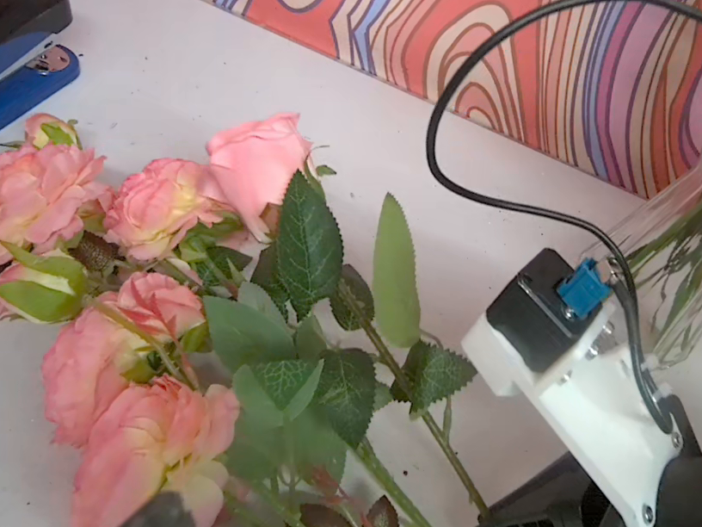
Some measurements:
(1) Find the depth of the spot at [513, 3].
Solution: 20.6 inches
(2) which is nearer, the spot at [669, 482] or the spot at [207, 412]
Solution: The spot at [669, 482]
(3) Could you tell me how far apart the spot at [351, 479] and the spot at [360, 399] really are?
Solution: 2.8 inches
